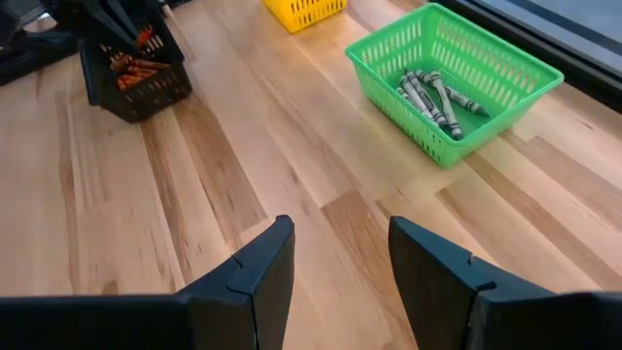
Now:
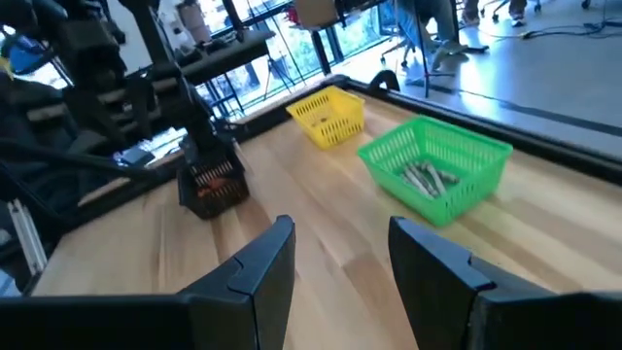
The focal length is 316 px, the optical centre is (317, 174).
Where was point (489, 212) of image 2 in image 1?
[502, 152]
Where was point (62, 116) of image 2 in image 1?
out of view
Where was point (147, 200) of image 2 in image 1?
[41, 83]
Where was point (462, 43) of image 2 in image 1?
out of view
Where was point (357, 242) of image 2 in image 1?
[339, 175]
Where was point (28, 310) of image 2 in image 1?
on the gripper
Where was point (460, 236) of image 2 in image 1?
[467, 181]
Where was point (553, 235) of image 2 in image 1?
[574, 191]
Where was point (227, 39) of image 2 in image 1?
out of view
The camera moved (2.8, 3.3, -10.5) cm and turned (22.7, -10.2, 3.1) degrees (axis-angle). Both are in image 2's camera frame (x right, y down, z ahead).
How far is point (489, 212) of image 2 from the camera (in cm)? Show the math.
In image 1: (502, 152)
Lens distortion: small
Corrected for the turn = (502, 152) rotated by (-22.7, 10.2, -3.1) degrees = (602, 273)
Shift in x = 602 − 489 = 113 px
Pixels from centre = 602 − 317 = 285 px
Depth = (focal length × move right − pixels from centre × move ahead) / shift = (316 × 2.8 − 285 × (-10.5)) / 113 = (884.8 − (-2992.5)) / 113 = 3877.3 / 113 = 34.3 cm
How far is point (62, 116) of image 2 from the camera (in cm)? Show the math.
In image 1: out of view, so can't triangulate
Depth ≈ 37.5 cm
